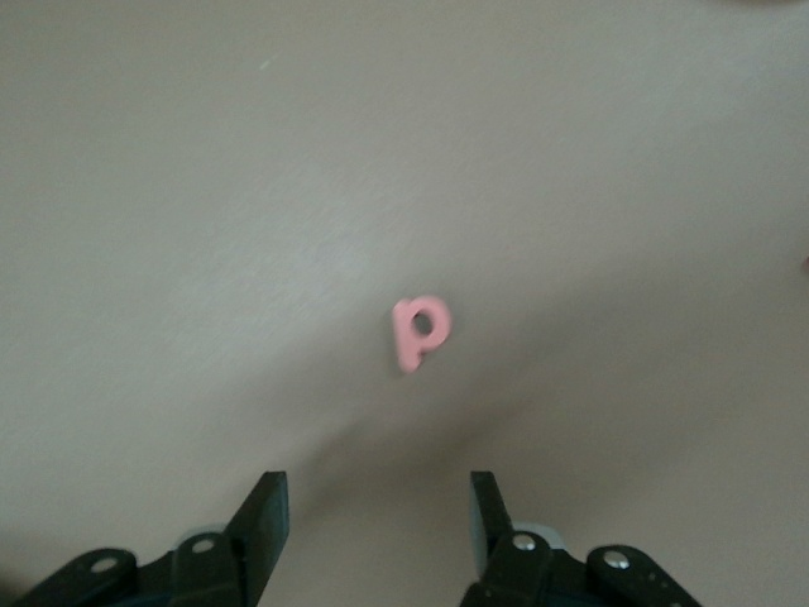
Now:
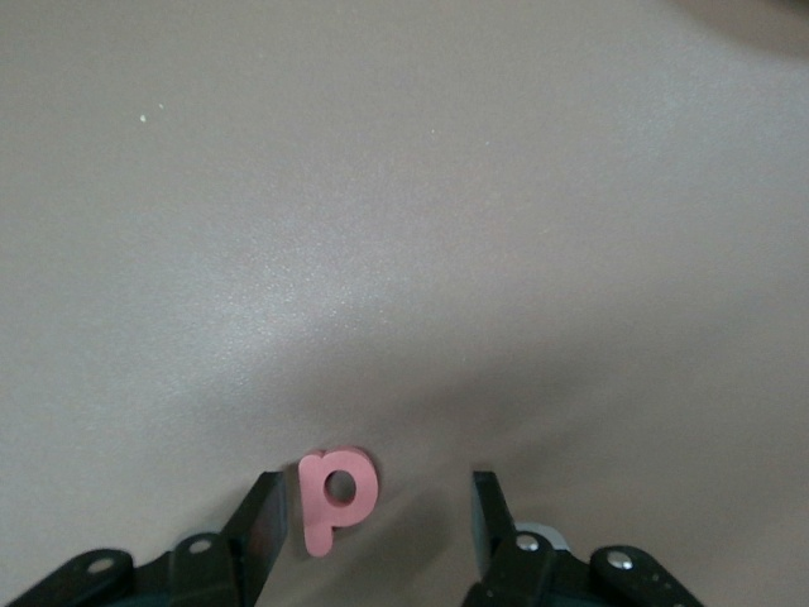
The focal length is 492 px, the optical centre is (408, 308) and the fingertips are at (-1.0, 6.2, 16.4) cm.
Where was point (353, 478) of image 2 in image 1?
[433, 314]
